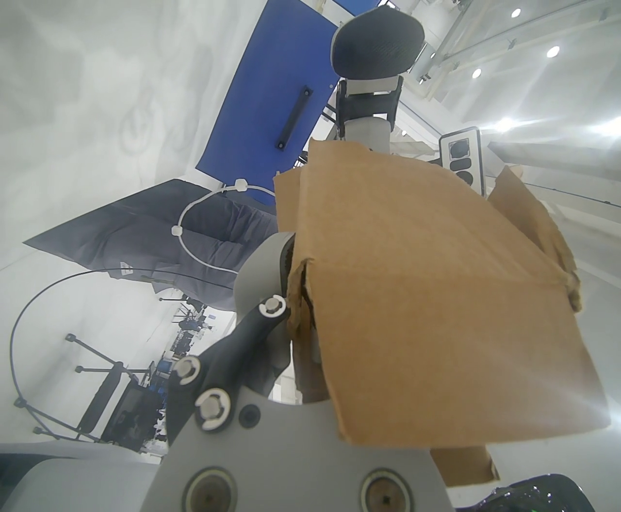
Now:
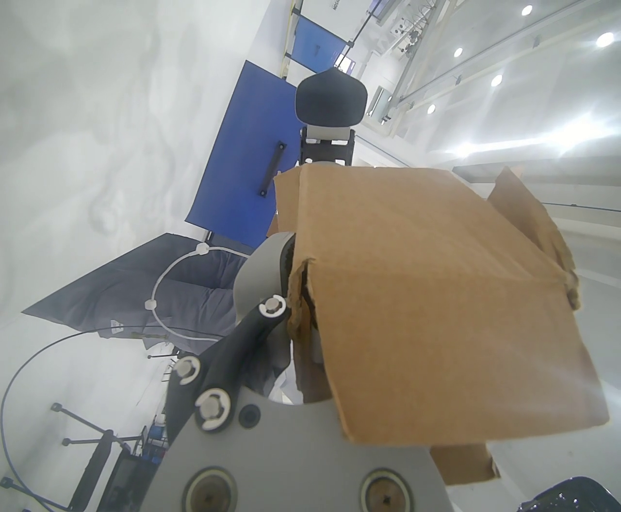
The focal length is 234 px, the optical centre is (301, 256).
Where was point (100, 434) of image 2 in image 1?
[110, 365]
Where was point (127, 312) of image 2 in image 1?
[136, 255]
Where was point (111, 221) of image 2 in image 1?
[111, 157]
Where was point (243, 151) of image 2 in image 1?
[263, 94]
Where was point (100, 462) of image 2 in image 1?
[109, 390]
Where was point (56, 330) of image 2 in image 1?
[68, 267]
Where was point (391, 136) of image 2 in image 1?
[428, 98]
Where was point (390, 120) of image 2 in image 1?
[430, 79]
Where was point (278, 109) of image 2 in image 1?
[308, 47]
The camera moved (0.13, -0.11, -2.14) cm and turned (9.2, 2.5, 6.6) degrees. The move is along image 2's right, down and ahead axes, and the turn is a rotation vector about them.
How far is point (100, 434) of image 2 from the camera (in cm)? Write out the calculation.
In image 1: (110, 365)
Lens distortion: too large to triangulate
Estimated depth ~ 185.5 cm
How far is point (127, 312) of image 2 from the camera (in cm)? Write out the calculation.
In image 1: (136, 255)
Lens distortion: too large to triangulate
Estimated depth ~ 62.6 cm
